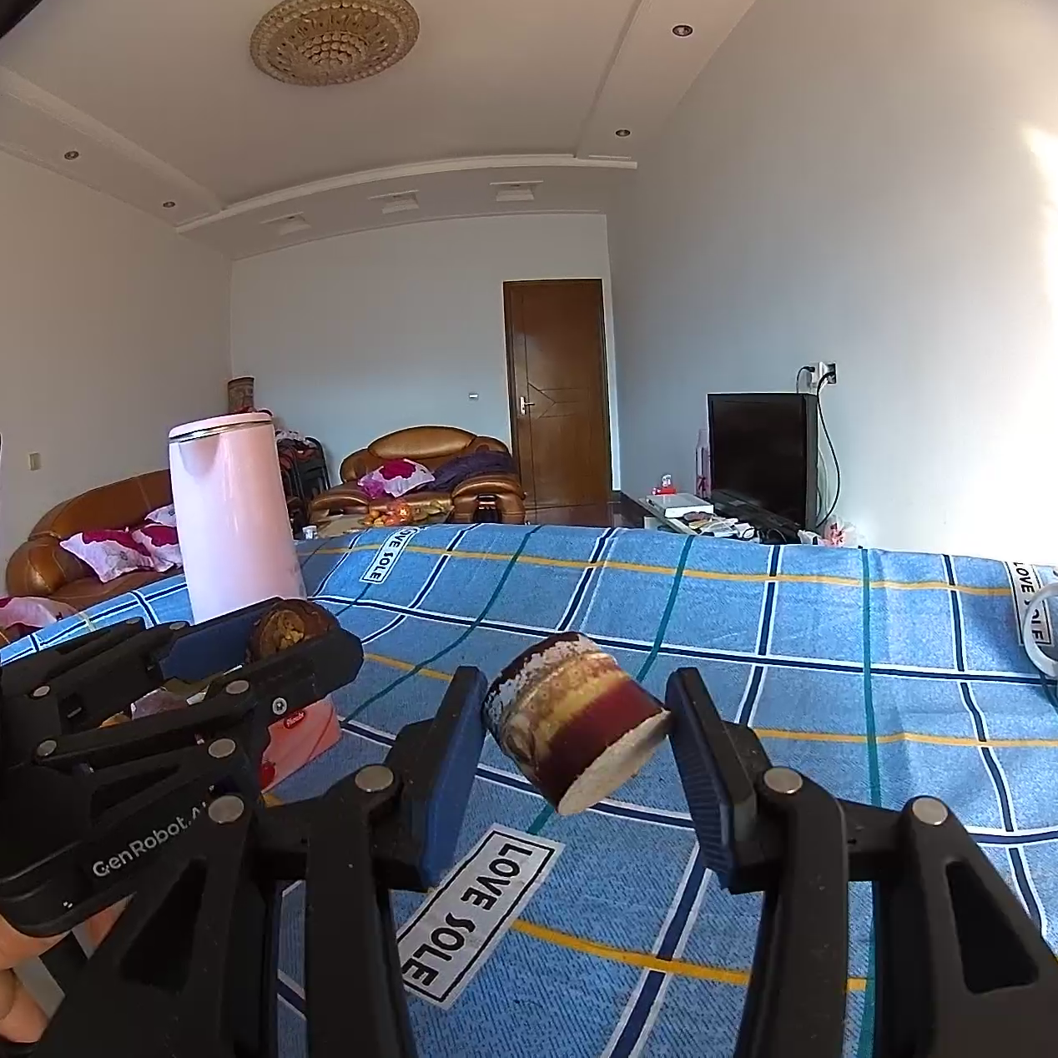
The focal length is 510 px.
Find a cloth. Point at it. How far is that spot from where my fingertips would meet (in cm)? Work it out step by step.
Where the fingertips would meet: at (577, 689), depth ≈ 12.9 cm
Cloth: at (453, 472), depth ≈ 359.9 cm
Forward = object depth - fingertip depth = 359.9 - 12.9 = 347.0 cm
Right of the fingertips ≈ -86.5 cm
Down from the fingertips ≈ -57.7 cm
Distance = sqrt(forward^2 + right^2 + down^2) = sqrt(347.0^2 + (-86.5)^2 + (-57.7)^2) = 362.2 cm
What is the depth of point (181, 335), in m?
2.898
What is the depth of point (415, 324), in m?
3.964
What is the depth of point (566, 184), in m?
3.348
